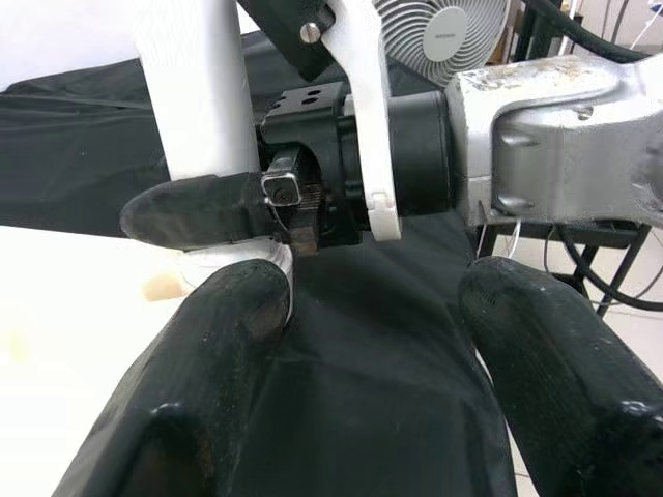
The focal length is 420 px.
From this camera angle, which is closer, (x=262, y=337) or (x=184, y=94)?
(x=262, y=337)

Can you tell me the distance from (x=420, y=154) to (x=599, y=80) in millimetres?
57

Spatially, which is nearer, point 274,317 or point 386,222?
point 274,317

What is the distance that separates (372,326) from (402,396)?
0.152 ft

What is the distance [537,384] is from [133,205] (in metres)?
0.145

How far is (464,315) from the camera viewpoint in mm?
100

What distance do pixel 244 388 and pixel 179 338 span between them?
15mm

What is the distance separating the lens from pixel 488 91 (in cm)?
13.4

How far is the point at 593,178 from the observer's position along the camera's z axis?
13.3 cm

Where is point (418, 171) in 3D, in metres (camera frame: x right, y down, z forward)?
(0.029, -0.026, 0.145)

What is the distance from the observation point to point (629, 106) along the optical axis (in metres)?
0.124

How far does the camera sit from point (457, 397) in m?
0.207

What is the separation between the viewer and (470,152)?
13.5 centimetres

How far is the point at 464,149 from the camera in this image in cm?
13.7

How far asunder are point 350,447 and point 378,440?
0.043ft

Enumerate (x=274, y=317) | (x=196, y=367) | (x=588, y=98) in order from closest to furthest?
(x=196, y=367) < (x=274, y=317) < (x=588, y=98)

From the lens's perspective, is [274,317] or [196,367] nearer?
[196,367]

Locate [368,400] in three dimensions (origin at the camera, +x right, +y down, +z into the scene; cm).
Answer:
(1.7, 7.5, 20.7)

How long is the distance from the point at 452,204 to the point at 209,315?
0.108m

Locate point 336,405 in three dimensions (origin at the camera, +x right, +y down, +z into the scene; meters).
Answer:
(0.001, 0.077, 0.206)

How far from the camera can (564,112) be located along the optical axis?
0.423 ft

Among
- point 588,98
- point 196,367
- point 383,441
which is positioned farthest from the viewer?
point 383,441

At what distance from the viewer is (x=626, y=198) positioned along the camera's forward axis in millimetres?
135
